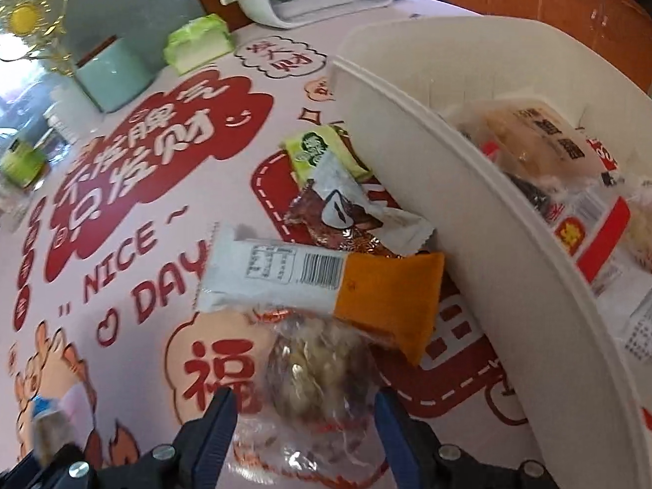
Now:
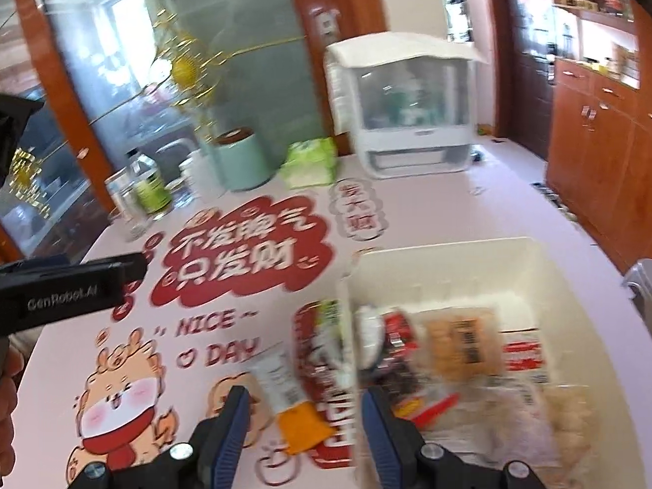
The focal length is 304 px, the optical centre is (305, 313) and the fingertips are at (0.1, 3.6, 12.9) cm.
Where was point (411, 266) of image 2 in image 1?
[420, 49]
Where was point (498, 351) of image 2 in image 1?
[586, 144]
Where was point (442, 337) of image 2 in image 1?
[519, 130]
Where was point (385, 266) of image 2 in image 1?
[391, 45]
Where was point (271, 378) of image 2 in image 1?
[259, 282]
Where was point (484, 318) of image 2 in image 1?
[543, 108]
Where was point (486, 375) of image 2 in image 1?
[595, 175]
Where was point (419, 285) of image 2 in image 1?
[432, 82]
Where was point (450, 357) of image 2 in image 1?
[546, 153]
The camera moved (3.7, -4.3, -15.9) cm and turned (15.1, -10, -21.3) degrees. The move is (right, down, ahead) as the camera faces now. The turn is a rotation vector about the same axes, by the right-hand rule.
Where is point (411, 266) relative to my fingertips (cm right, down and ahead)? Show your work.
In image 1: (420, 49)
Lens distortion: too large to triangulate
Estimated depth ≈ 30.7 cm
Right of the camera ≈ 11.3 cm
Down from the camera ≈ -5.1 cm
Offset = (right, down, depth) - fingertips = (11.3, -5.1, 30.7) - (0.1, 3.6, 12.9) = (11.2, -8.7, 17.8) cm
Is that point where the fingertips would close? no
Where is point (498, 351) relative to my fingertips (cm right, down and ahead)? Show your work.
In image 1: (586, 144)
Lens distortion: too large to triangulate
Estimated depth ≈ 24.7 cm
Right of the camera ≈ 18.6 cm
Down from the camera ≈ 3.6 cm
Offset = (right, down, depth) - fingertips = (18.6, 3.6, 24.7) - (0.1, 3.6, 12.9) = (18.5, 0.0, 11.8) cm
Is that point where the fingertips would close? no
